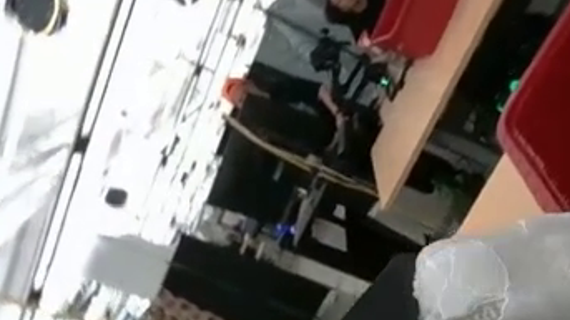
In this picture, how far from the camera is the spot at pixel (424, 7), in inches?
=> 86.4 inches
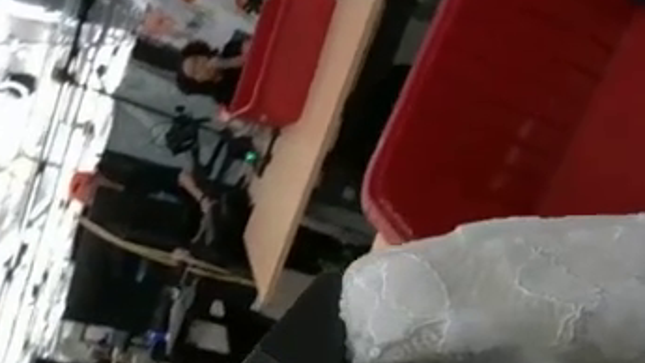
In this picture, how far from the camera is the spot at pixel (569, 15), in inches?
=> 23.8 inches
